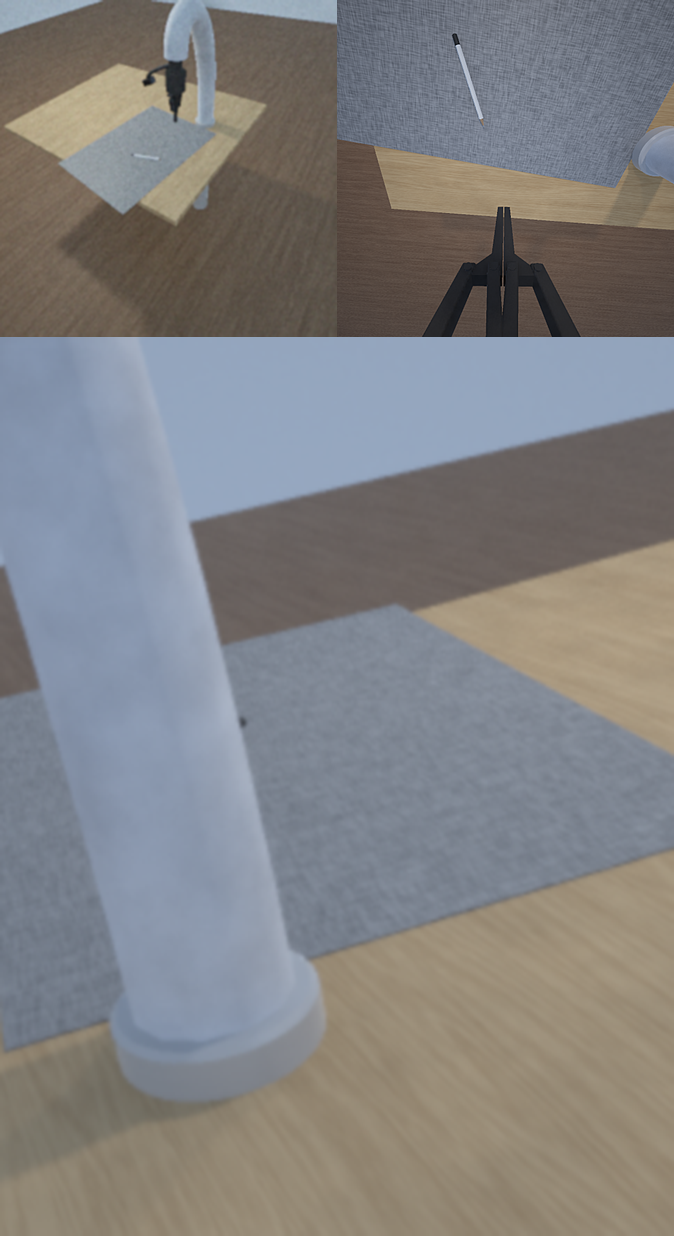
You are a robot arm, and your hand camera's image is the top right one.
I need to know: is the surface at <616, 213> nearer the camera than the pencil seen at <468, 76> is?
no
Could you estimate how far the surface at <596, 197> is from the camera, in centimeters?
35.0 cm
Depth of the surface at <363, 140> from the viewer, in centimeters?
30.9 cm
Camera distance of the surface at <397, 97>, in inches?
10.8 in
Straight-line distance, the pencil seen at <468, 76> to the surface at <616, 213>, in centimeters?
40.9 cm
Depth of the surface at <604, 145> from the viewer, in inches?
11.8 in
